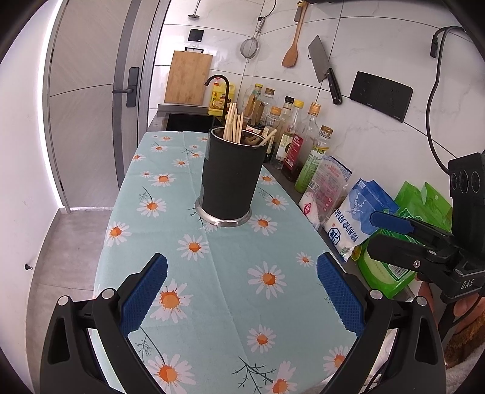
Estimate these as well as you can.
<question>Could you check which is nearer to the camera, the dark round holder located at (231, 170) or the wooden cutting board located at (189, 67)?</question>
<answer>The dark round holder.</answer>
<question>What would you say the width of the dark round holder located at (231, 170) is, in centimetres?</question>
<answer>10.0 centimetres.</answer>
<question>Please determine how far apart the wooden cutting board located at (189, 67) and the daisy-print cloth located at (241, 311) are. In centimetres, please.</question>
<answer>125.5 centimetres.</answer>
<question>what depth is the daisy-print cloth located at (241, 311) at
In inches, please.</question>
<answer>9.1 inches.</answer>
